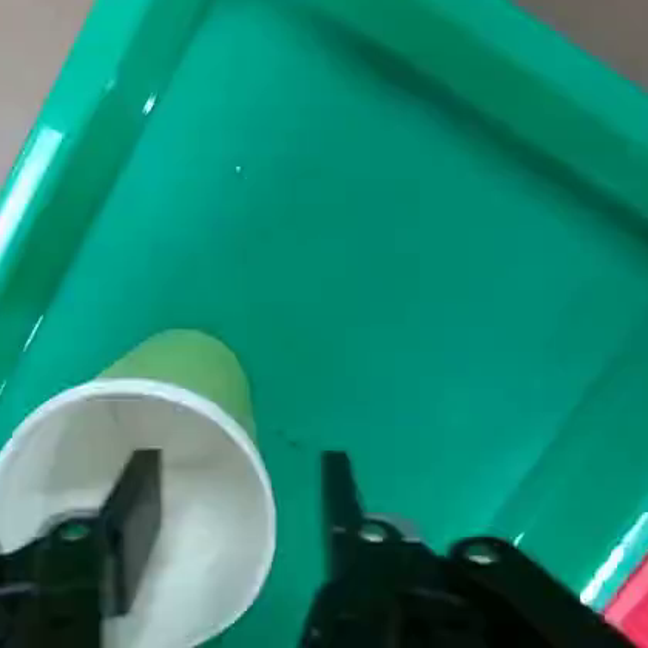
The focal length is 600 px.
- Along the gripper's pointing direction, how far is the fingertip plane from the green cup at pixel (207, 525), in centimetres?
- 0.8 cm
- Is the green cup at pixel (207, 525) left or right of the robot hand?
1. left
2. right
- 1. left
